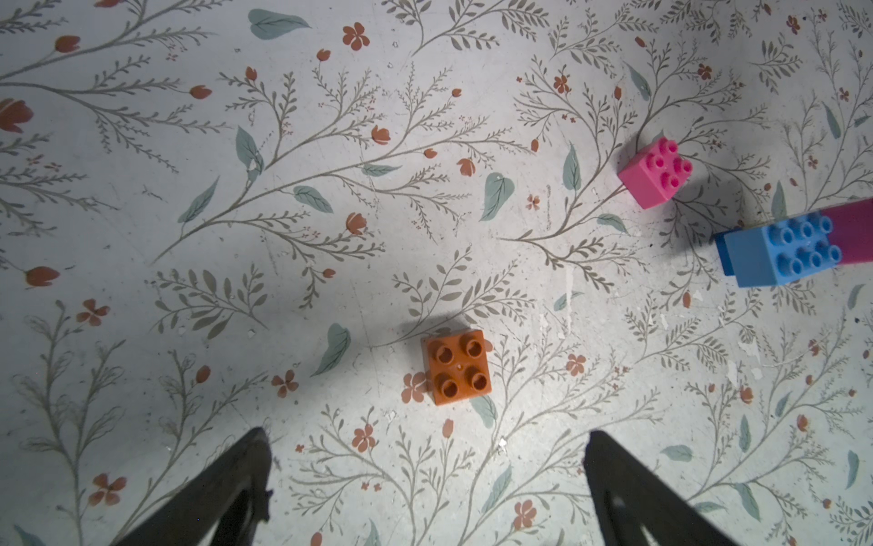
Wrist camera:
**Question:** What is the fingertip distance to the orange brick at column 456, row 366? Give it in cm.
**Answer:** 6.6 centimetres

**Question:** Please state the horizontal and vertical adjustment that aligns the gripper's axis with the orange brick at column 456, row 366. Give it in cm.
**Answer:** 1.0 centimetres right, 2.5 centimetres down

